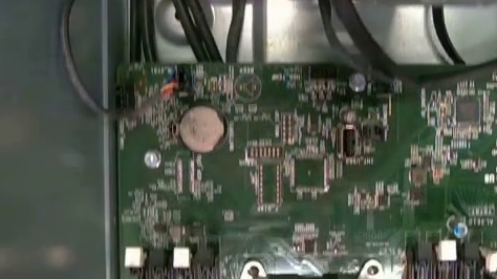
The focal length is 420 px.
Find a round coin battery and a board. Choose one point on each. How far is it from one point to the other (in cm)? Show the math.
Round coin battery: at (200, 129), depth ≈ 18.6 cm
Board: at (308, 174), depth ≈ 19.4 cm
Difference in the image plane ≈ 5.3 cm
Depth difference = 19.4 - 18.6 = 0.8 cm
Straight-line distance = √(difference in the image plane² + depth difference²) = √(5.3² + 0.8²) = 5.4 cm
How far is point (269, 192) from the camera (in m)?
0.19
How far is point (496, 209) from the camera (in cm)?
19.6
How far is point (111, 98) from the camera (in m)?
0.19
